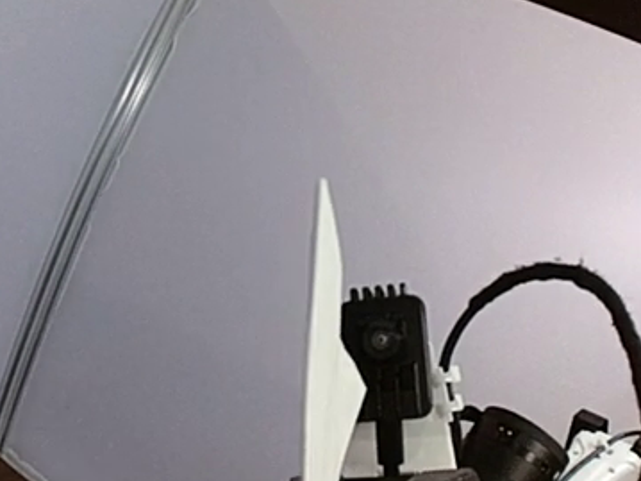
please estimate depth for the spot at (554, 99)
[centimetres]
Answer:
76.5 centimetres
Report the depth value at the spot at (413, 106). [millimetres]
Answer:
808 millimetres
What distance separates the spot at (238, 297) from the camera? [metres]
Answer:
0.822 metres
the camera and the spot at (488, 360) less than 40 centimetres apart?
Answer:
no
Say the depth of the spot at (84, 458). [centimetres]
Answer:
83.8 centimetres
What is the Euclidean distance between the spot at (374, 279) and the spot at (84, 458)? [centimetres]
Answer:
51.9 centimetres
